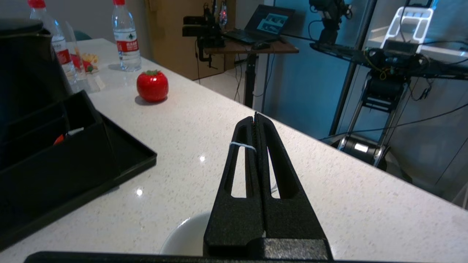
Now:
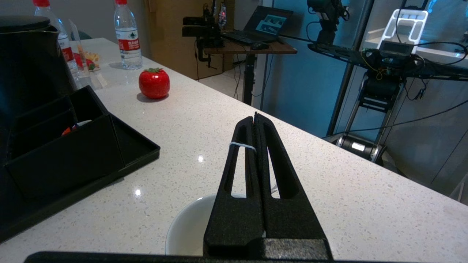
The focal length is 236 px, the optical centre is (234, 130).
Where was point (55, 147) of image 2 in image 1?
[46, 156]
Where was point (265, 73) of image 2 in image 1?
[267, 73]
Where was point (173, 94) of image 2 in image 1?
[171, 96]
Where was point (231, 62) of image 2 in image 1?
[233, 61]
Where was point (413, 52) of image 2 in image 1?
[417, 51]
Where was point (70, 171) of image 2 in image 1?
[62, 181]
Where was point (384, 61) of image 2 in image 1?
[388, 61]
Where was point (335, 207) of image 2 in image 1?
[338, 217]
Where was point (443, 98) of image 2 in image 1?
[448, 98]
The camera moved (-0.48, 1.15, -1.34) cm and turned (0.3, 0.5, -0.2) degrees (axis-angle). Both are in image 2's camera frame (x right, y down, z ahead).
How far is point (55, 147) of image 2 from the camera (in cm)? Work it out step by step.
Same point in image 1: (46, 156)
Lens distortion: small
Corrected for the turn = (46, 156) rotated by (-0.3, -0.5, 0.2) degrees = (42, 157)
Disparity in x = 42 − 55 = -13 px
Pixels from centre = 42 − 234 = -192 px
Depth = (focal length × move right − pixels from centre × move ahead) / disparity = (236 × (-0.48) − (-192) × (-1.34)) / (-13) = (-113.28 − 257.28) / (-13) = -370.56 / (-13) = 28.5 cm
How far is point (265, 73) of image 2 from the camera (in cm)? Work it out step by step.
Same point in image 1: (267, 73)
Lens distortion: small
Corrected for the turn = (267, 73) rotated by (-0.3, -0.5, 0.2) degrees = (265, 74)
Disparity in y = 74 − 73 = 1 px, too small to triangulate
Estimated depth ≈ 181.5 cm
